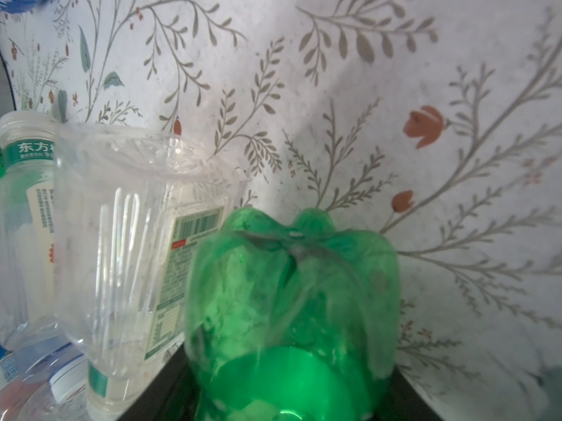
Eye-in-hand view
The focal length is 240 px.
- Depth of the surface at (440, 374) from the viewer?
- 89 mm.
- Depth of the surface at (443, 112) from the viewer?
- 78 mm.
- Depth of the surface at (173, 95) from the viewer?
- 140 mm.
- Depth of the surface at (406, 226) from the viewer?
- 88 mm.
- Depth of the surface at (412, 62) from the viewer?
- 80 mm.
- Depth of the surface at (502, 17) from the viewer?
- 68 mm.
